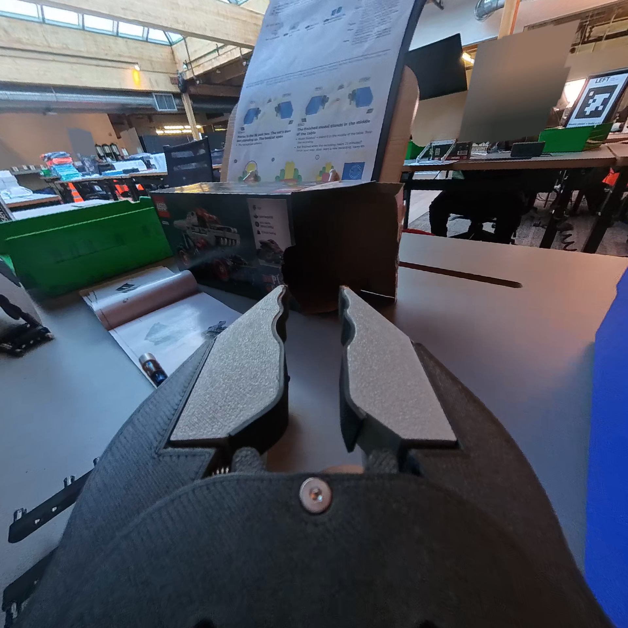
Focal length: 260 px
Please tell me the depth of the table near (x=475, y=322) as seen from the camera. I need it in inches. 11.4 inches.
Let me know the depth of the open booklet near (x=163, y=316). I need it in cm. 35.3 centimetres.
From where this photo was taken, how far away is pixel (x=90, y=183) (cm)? 468.6 centimetres.
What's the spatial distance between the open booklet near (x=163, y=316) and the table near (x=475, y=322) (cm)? 38.6 centimetres.
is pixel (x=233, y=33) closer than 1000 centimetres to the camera Yep.
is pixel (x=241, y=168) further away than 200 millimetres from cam Yep.
